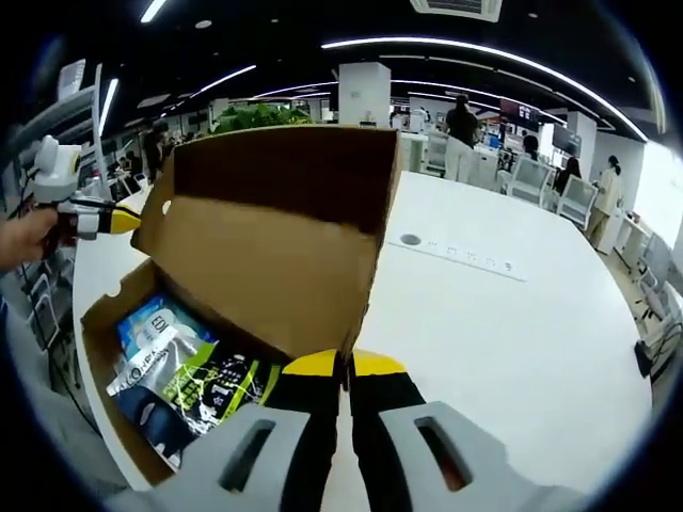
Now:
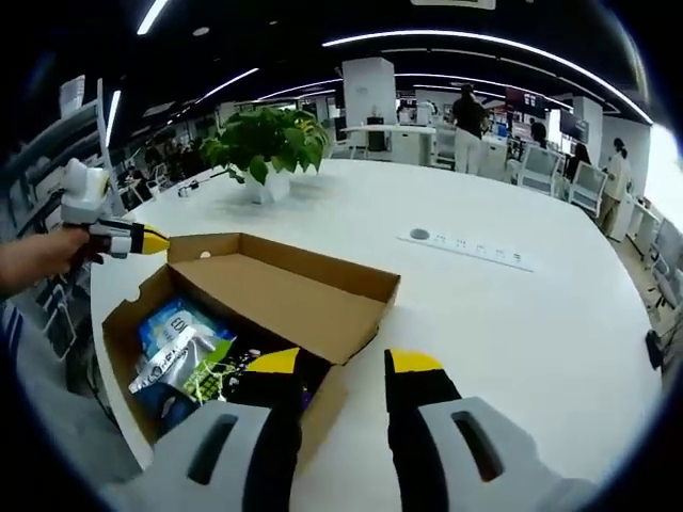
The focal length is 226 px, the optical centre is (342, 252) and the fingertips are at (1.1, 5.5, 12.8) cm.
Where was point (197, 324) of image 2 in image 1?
[179, 324]
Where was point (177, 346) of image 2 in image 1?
[157, 347]
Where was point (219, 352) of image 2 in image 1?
[201, 356]
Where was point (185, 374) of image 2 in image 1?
[164, 379]
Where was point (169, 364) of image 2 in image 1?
[148, 366]
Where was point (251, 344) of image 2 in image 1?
[235, 348]
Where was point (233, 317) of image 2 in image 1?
[215, 318]
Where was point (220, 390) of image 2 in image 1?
[200, 397]
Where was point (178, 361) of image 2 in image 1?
[158, 363]
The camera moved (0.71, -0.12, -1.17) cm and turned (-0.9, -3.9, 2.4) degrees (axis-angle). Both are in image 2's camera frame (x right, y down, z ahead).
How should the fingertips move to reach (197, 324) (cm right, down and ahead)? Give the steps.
Same point in image 1: (179, 324)
Lens distortion: too large to triangulate
Estimated depth ≈ 22.8 cm
Right of the camera ≈ -18.0 cm
Down from the camera ≈ 9.1 cm
Offset = (right, down, depth) - fingertips = (-18.0, 9.1, 22.8) - (1.1, 5.5, 12.8) = (-19.1, 3.6, 10.0) cm
Is that point where the fingertips would close? no
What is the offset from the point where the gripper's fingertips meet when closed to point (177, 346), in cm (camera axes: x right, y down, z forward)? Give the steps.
Same point in image 1: (157, 347)
Lens distortion: too large to triangulate
Estimated depth ≈ 18.6 cm
Right of the camera ≈ -18.5 cm
Down from the camera ≈ 10.6 cm
Offset = (right, down, depth) - fingertips = (-18.5, 10.6, 18.6) - (1.1, 5.5, 12.8) = (-19.6, 5.1, 5.8) cm
Is that point where the fingertips would close? no
